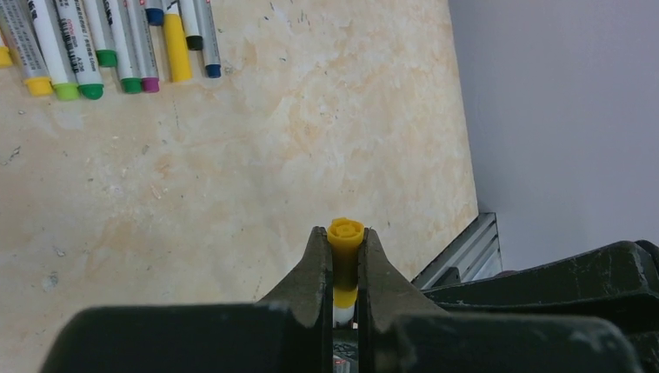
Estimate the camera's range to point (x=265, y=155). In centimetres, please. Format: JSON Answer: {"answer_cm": 30.2}
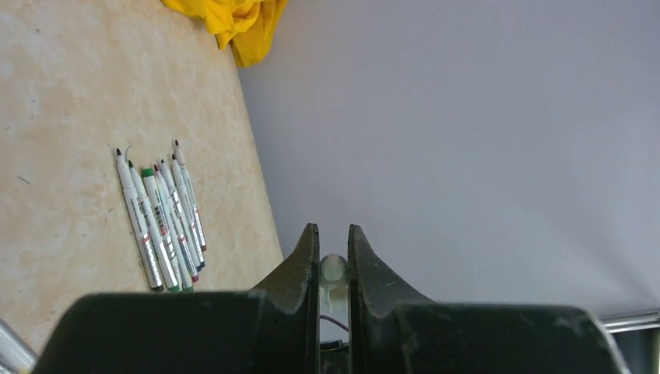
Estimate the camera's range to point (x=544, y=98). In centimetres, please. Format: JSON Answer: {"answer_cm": 72.1}
